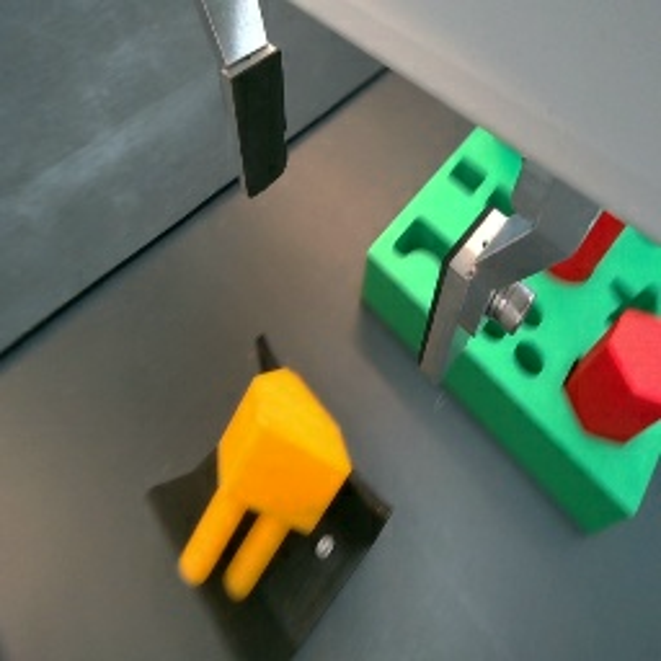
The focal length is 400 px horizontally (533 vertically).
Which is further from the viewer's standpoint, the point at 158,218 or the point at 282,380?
the point at 158,218

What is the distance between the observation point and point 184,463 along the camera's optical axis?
1.020 ft

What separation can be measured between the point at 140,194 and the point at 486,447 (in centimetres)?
35.0

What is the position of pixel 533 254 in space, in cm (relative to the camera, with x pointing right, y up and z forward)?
(5.0, 1.4, 9.6)

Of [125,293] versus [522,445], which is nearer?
[522,445]

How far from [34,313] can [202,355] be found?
0.147 m

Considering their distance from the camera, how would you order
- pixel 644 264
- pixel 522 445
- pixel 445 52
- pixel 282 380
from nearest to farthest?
pixel 445 52 → pixel 282 380 → pixel 522 445 → pixel 644 264

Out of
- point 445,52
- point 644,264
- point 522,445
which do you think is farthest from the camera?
point 644,264

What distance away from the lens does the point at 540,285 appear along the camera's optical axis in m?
0.326

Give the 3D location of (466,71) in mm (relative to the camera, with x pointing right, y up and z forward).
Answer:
(26, 36, 73)

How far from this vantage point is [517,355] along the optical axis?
1.037ft

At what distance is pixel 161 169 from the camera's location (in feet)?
1.263

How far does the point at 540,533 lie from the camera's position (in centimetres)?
29.9

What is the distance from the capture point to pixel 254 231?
1.321 ft

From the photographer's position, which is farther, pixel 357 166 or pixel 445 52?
pixel 357 166

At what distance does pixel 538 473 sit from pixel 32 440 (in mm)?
395

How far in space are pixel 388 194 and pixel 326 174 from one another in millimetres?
69

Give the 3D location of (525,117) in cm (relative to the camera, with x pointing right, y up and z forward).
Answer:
(3.5, 2.8, 7.0)

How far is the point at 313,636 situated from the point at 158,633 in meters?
0.103

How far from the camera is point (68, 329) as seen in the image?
352 millimetres

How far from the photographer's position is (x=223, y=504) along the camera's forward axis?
223 mm

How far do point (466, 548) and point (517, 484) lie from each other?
0.195 ft

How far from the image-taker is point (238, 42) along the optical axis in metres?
0.134
